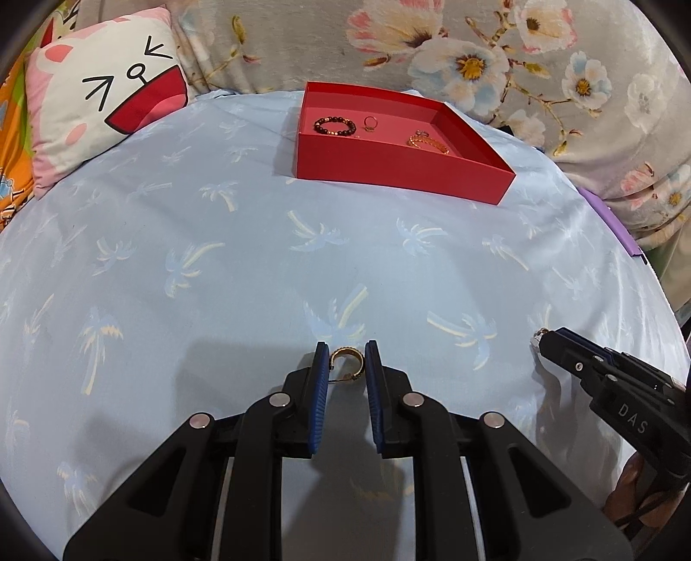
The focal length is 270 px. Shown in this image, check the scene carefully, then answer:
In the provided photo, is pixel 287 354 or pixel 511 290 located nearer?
pixel 287 354

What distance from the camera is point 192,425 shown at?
62mm

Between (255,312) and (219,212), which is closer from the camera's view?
(255,312)

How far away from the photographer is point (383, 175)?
0.24m

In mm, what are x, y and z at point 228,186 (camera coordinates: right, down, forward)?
(-108, -86, 217)

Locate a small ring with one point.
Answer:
(370, 122)

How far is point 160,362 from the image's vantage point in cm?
10.9

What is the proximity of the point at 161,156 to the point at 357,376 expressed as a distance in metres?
0.34

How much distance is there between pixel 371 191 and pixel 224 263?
0.492ft

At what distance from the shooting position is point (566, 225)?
0.29 metres

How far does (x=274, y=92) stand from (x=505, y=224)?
1.638 ft

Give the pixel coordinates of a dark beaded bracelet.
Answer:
[335,126]

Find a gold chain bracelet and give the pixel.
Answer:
(425, 139)

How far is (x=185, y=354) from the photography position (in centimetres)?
11.6

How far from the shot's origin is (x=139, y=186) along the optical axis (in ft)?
0.67

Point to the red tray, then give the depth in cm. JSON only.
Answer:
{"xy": [402, 172], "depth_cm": 24.0}

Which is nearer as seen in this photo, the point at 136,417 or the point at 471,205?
the point at 136,417

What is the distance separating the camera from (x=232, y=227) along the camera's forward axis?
0.18 meters

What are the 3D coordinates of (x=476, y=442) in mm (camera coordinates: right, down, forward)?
(40, 49, 62)

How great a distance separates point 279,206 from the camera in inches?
8.10

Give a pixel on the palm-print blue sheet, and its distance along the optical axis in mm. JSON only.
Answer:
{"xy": [242, 259], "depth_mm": 163}

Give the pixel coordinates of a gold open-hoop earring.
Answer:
(346, 357)

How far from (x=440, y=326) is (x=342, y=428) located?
3.31 inches
